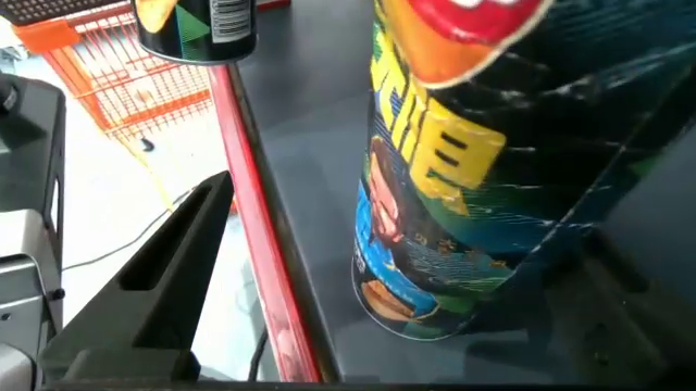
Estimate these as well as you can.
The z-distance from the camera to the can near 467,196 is 7.5 cm.
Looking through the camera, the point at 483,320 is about 18.1 cm away.
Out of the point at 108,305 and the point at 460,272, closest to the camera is the point at 108,305.
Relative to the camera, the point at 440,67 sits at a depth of 6.1 cm.
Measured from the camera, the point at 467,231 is 8.4 cm away.
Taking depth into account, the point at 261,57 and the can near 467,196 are 27.8 cm apart.
